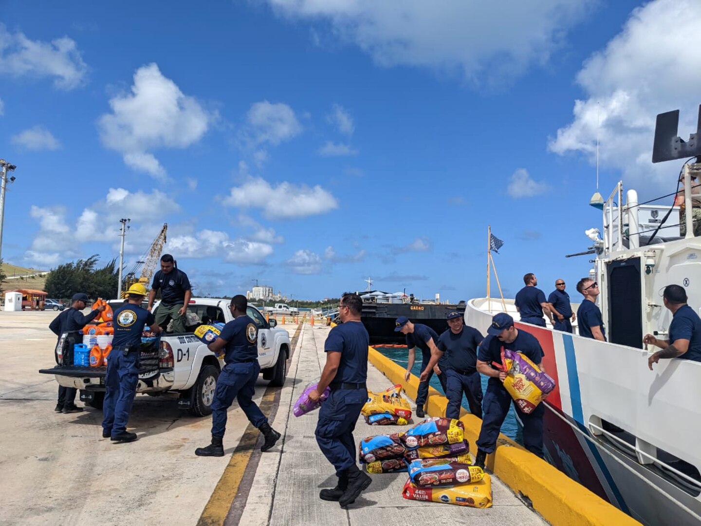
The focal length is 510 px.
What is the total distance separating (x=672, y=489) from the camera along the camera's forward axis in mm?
4207

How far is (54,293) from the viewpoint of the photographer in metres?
78.9

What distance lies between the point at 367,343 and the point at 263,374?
5959mm

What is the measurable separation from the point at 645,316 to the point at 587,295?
2.34 feet

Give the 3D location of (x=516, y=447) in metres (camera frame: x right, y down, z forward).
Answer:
(1.66, 1.84, 5.08)

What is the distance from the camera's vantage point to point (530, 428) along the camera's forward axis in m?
4.82

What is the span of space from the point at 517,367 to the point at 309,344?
17.2 meters

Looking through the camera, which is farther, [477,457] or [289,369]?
[289,369]

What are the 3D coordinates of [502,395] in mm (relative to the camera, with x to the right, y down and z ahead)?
(1431, 1243, 4773)

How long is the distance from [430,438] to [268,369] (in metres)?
5.51

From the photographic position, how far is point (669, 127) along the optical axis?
6477mm

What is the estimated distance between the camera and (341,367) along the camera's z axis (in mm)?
4156

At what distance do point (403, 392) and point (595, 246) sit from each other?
16.0 feet

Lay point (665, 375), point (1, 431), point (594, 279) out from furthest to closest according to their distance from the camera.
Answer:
point (594, 279), point (1, 431), point (665, 375)

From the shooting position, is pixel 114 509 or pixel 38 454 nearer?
pixel 114 509

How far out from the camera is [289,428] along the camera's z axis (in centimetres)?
664

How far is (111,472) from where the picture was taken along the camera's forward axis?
192 inches

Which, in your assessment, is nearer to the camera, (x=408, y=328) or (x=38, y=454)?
(x=38, y=454)

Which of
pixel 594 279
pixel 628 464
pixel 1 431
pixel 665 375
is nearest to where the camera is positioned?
pixel 665 375

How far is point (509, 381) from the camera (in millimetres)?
4531

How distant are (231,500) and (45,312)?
52684 millimetres

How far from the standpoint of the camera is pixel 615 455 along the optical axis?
4.82 m

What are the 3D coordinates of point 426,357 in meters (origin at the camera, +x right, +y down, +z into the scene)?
(1.11, 1.38, 7.42)
